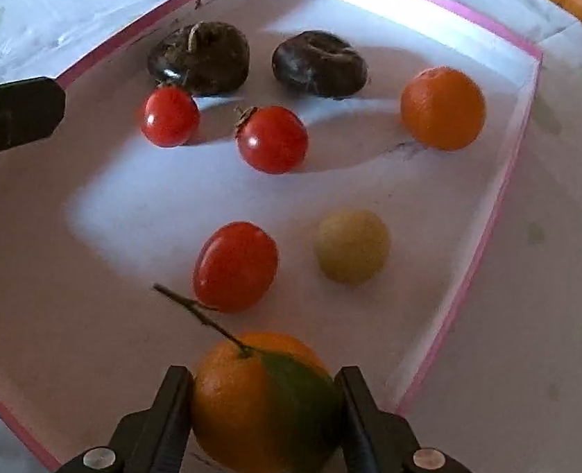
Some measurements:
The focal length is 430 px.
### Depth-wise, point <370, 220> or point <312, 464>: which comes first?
The closer one is point <312, 464>.

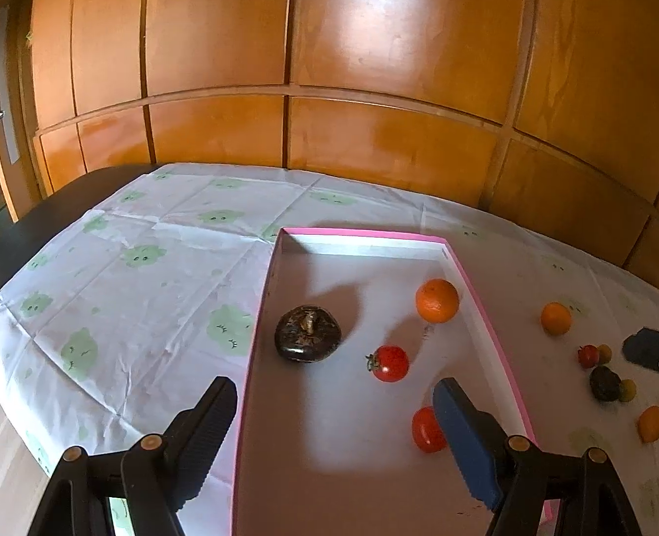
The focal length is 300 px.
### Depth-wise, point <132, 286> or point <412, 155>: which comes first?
The closer one is point <132, 286>.

